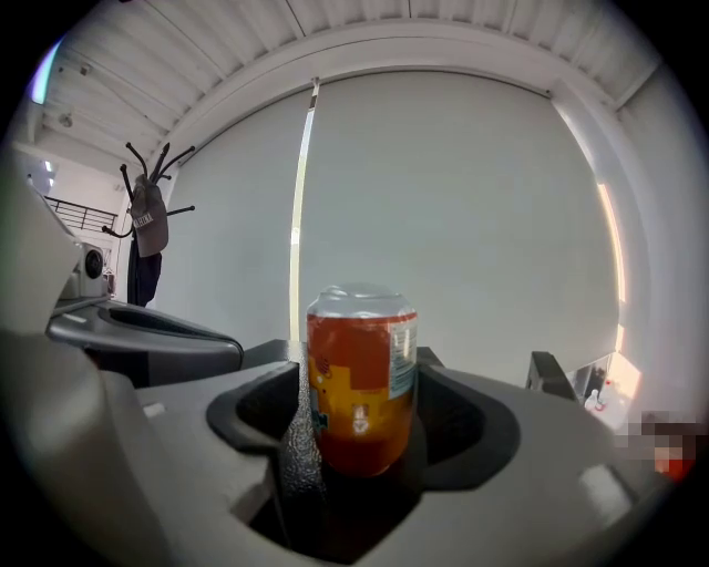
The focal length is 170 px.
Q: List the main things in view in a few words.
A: Drink can, gripper, coat rack, cap, railing, wall
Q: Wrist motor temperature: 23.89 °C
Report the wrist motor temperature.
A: 23.89 °C
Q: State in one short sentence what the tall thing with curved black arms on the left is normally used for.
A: It is used for hanging up coats and hats.
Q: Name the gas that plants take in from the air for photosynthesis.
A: Carbon dioxide
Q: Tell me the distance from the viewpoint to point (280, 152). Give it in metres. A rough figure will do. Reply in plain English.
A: It's about 0.71 m away.
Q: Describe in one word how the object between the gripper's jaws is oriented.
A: Upright
